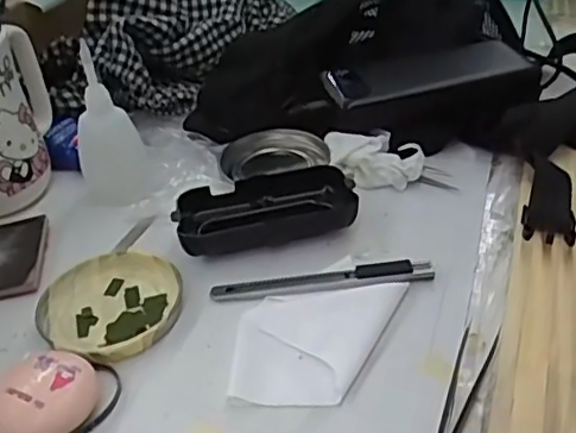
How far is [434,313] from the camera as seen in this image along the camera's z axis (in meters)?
0.373

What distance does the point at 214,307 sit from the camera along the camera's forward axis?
0.388 m

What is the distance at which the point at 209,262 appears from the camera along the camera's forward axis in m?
0.412

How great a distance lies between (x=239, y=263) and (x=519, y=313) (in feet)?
0.526

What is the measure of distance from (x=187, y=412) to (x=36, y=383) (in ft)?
0.233

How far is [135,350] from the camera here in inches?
14.30

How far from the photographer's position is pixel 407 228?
443mm

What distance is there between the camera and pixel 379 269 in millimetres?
392

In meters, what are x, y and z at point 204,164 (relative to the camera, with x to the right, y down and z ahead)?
(-0.059, -0.037, 0.495)

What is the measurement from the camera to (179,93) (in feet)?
1.831

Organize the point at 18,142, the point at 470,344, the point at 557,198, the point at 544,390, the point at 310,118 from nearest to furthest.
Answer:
the point at 544,390, the point at 470,344, the point at 557,198, the point at 18,142, the point at 310,118

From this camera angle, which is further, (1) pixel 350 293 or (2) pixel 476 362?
(1) pixel 350 293

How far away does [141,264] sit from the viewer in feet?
1.362

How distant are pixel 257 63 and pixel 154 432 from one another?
0.353m

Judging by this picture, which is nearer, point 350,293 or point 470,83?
point 350,293

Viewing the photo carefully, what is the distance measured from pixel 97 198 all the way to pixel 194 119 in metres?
0.096

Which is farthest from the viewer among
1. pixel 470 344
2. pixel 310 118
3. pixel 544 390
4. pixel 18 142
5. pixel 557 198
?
pixel 310 118

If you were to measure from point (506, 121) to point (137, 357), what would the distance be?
0.299m

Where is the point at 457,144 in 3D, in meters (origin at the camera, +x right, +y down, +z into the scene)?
(0.126, -0.053, 0.509)

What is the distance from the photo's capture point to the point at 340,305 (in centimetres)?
37.9

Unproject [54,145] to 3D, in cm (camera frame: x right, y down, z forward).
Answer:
(-17.3, -5.2, 51.5)

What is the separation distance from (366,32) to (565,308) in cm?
38.1
